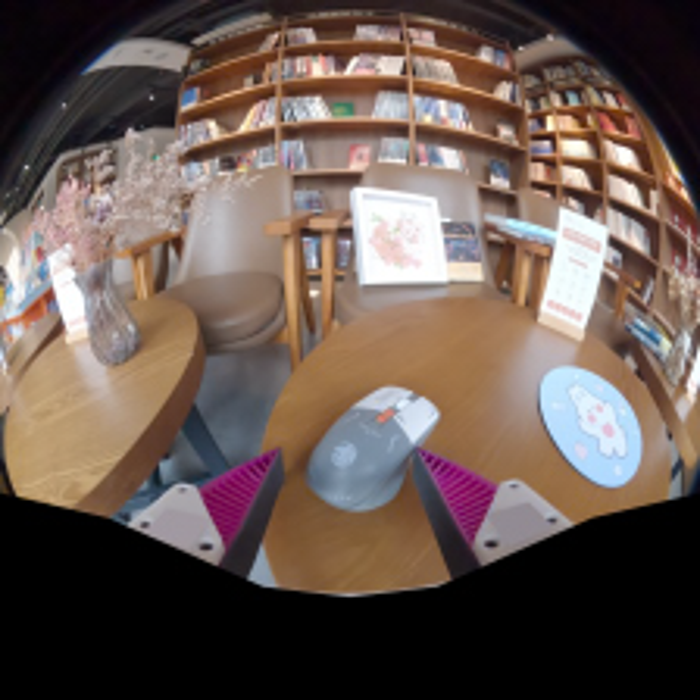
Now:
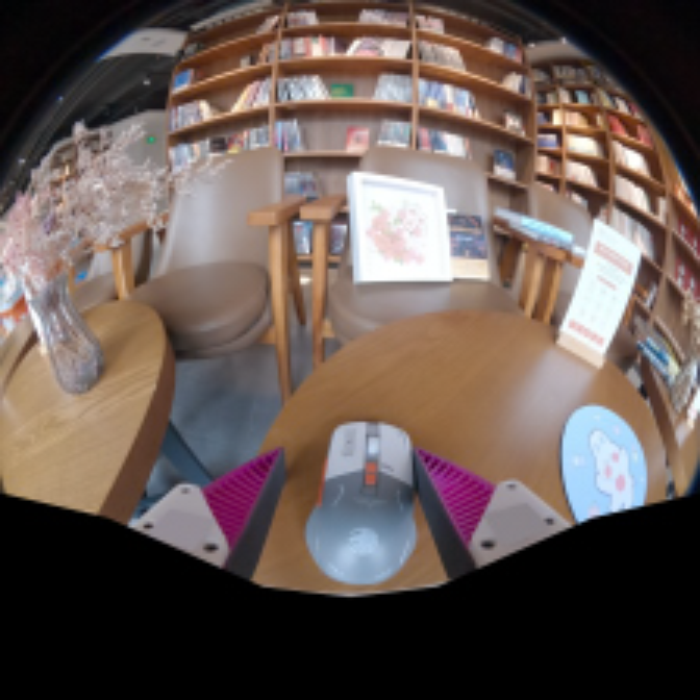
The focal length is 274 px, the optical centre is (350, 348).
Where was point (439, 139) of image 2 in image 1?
[435, 153]
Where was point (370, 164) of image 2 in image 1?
[371, 179]
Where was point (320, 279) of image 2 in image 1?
[328, 283]
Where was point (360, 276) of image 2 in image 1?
[364, 279]
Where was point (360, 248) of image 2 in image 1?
[364, 254]
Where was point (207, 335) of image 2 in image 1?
[227, 331]
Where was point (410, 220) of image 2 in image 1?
[408, 228]
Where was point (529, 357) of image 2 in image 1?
[509, 330]
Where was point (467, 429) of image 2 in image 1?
[450, 376]
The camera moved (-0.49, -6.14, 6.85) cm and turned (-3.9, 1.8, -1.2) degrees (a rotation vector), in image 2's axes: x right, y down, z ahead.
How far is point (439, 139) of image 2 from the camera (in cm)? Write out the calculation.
In image 1: (435, 153)
Lens distortion: too large to triangulate
Depth by eye ≈ 122.0 cm
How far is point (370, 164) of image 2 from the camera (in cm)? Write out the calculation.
In image 1: (371, 179)
Lens distortion: too large to triangulate
Depth by eye ≈ 74.1 cm
